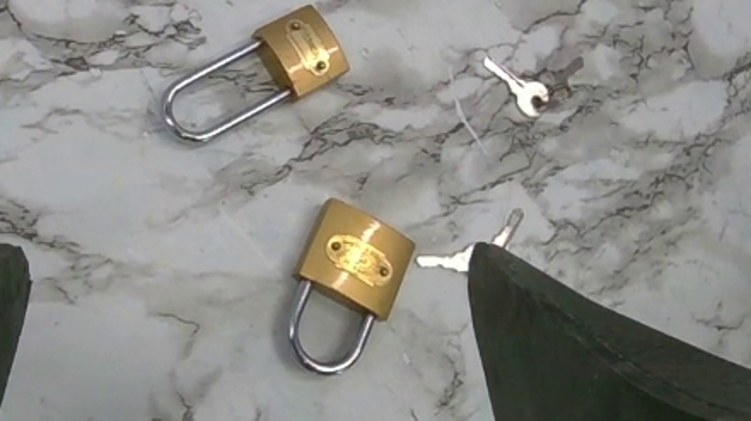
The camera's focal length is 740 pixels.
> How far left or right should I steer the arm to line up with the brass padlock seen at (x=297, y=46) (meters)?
0.014 to the right
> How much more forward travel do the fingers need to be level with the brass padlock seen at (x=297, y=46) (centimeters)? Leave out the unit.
12.6
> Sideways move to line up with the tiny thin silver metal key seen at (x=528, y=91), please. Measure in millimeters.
115 to the right
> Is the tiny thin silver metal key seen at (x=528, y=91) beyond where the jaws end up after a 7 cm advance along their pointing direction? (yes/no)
yes
